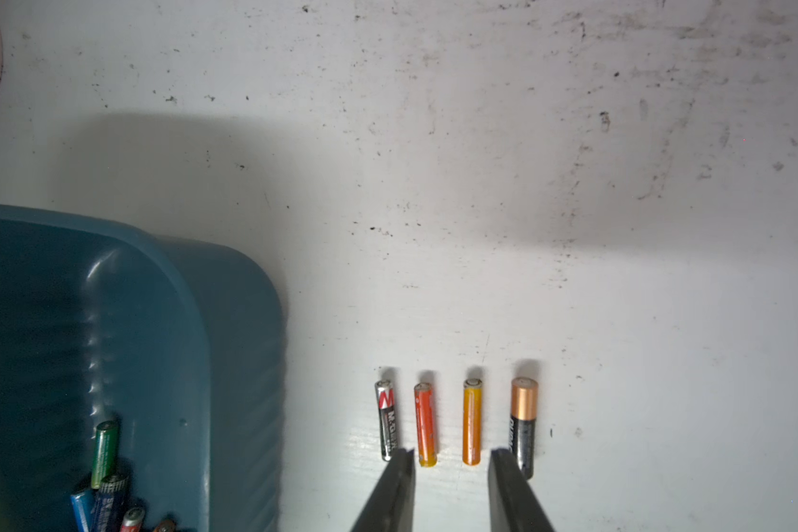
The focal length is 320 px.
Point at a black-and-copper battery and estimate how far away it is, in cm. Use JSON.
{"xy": [524, 387], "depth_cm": 16.4}
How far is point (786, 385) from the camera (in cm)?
15.7
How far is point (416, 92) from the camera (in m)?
0.168
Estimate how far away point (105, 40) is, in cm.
19.0
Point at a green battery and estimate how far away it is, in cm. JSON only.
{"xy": [108, 429], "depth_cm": 21.0}
